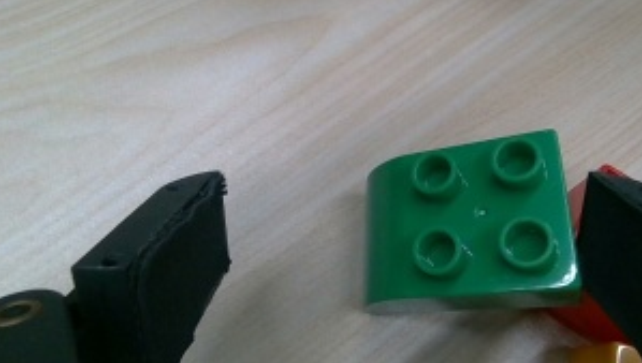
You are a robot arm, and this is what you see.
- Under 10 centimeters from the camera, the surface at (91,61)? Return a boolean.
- false
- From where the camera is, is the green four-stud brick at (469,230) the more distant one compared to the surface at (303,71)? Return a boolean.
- false
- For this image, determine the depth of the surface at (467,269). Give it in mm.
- In camera coordinates, the surface at (467,269) has a depth of 96 millimeters.
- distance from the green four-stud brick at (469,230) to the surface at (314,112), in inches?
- A string stretched from the green four-stud brick at (469,230) to the surface at (314,112) would measure 2.3 inches.
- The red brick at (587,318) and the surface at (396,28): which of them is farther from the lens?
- Checking the red brick at (587,318) against the surface at (396,28), the farther from the camera turns out to be the surface at (396,28).
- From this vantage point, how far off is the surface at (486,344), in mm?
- The depth of the surface at (486,344) is 111 millimeters.
